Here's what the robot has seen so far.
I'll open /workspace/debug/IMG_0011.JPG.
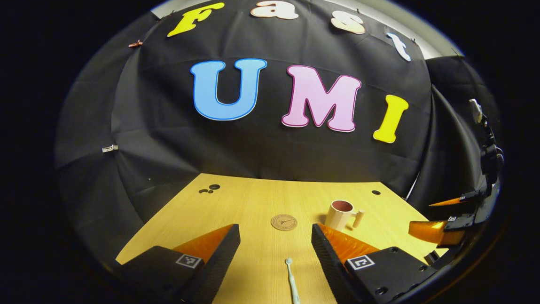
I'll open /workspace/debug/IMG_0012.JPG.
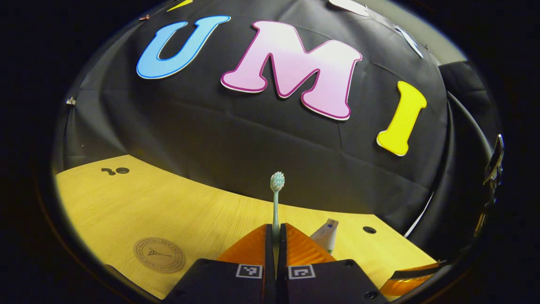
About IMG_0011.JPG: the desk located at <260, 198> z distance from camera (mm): 603
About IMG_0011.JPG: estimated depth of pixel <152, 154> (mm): 592
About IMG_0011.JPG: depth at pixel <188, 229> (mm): 357
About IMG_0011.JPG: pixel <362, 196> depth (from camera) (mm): 629
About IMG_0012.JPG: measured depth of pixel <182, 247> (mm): 176
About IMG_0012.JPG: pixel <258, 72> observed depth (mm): 338
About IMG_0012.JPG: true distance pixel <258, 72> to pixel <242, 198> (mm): 409
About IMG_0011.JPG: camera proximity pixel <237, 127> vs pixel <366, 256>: pixel <366, 256>
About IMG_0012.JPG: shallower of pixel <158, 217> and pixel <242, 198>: pixel <158, 217>
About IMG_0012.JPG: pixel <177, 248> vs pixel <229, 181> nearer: pixel <177, 248>
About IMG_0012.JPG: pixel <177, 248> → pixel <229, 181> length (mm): 289
